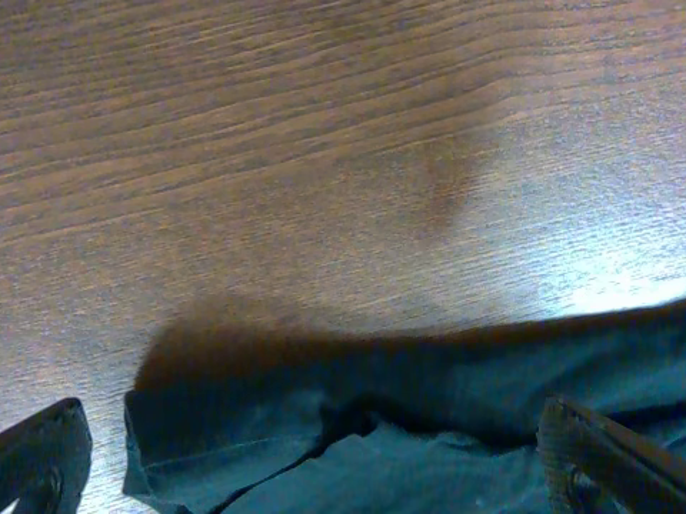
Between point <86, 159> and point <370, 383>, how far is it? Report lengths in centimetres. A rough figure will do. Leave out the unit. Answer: 14
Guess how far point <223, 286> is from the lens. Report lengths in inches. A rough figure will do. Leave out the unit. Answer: 7
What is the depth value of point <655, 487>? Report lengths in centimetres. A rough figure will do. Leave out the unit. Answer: 7
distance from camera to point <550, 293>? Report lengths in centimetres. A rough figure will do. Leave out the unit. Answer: 21
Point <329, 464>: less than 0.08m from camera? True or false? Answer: False.
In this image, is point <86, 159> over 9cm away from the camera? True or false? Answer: True.
